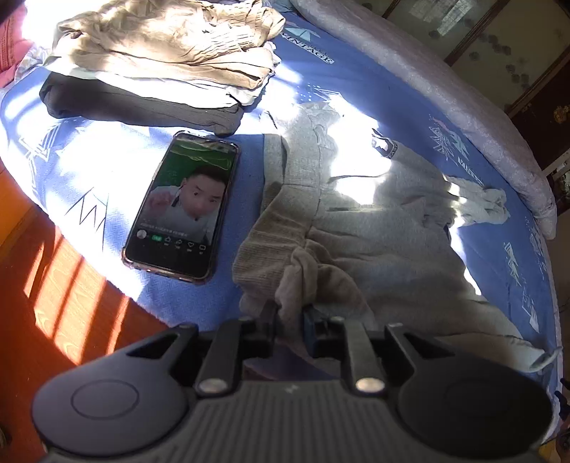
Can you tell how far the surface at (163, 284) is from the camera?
About 20.4 centimeters.

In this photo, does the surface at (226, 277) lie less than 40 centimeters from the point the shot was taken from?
Yes.

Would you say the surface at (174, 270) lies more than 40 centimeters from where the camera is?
No.

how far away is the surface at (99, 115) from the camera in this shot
About 22.5 centimeters.

